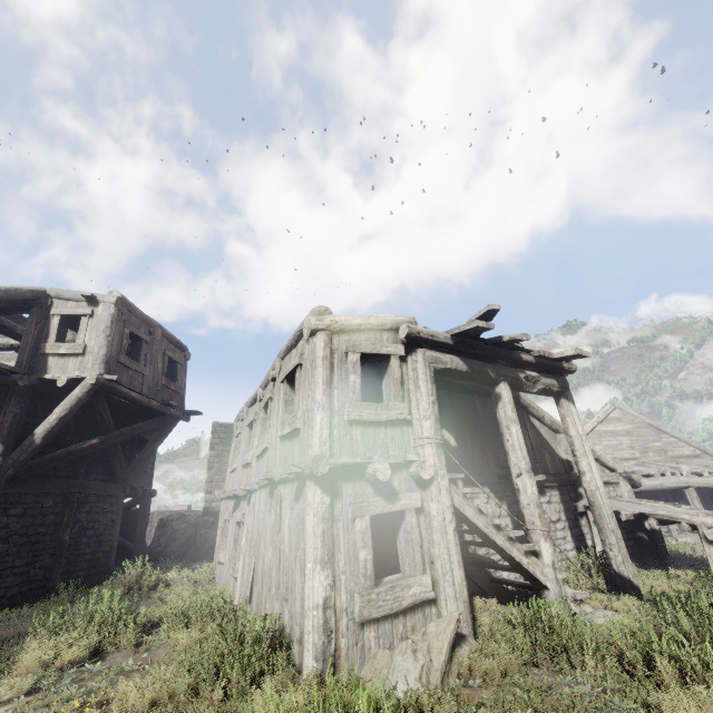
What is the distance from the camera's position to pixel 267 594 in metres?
6.43

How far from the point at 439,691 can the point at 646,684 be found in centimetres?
230

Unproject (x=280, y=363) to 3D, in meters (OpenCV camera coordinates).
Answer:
(-1.80, 0.17, 8.41)

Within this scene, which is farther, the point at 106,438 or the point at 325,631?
the point at 106,438

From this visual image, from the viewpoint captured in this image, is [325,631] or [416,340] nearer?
[325,631]

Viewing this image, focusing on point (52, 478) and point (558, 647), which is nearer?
point (558, 647)

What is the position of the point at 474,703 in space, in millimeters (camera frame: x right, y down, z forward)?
(1256, 3707, 3809)

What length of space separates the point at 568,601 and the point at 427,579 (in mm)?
3069

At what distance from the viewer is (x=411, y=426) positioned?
22.3ft

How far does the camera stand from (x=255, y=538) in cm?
763

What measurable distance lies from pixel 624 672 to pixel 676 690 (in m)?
0.52

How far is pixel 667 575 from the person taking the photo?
9.12 meters

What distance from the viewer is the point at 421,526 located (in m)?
6.05

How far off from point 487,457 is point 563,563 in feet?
11.2

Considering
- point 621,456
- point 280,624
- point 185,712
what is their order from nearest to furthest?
point 185,712 < point 280,624 < point 621,456

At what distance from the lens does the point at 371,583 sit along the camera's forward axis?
521 cm

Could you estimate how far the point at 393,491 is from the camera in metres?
6.06

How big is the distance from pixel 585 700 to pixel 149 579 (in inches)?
441

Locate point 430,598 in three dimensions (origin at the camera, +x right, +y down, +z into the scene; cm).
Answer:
(114, 374, 550)

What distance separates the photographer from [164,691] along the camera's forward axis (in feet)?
13.6

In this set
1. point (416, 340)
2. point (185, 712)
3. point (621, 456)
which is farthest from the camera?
point (621, 456)

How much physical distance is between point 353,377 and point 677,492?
19930 millimetres

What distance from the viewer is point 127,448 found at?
14.3m
